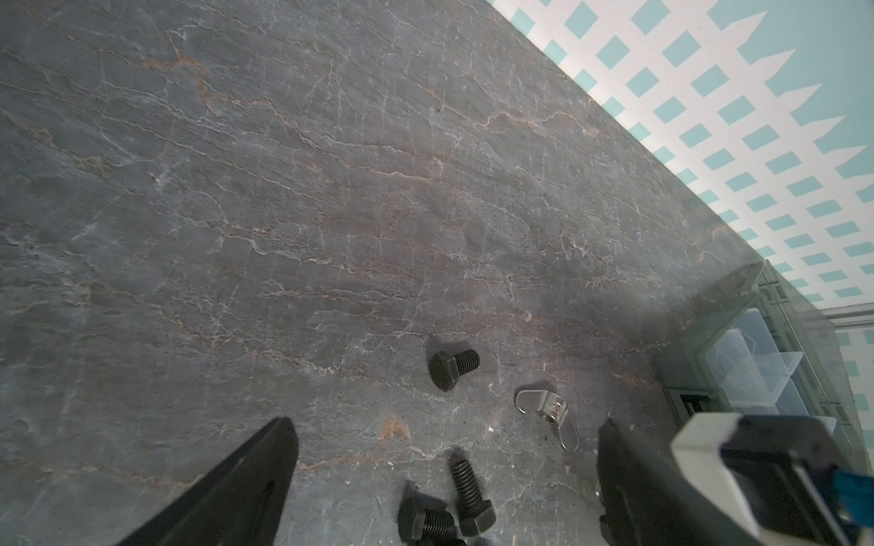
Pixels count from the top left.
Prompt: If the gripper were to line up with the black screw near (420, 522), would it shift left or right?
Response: left

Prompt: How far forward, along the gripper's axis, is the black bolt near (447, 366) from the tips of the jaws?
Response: about 9 centimetres

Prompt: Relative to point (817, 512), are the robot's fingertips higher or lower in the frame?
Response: higher

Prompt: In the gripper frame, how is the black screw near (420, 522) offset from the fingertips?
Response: left by 1 centimetre; down by 11 centimetres; forward by 3 centimetres

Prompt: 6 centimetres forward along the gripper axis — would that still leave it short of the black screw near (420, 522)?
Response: no

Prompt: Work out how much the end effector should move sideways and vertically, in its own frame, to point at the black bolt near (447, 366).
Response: right by 1 centimetre; down by 6 centimetres

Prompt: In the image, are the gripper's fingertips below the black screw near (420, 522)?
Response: no

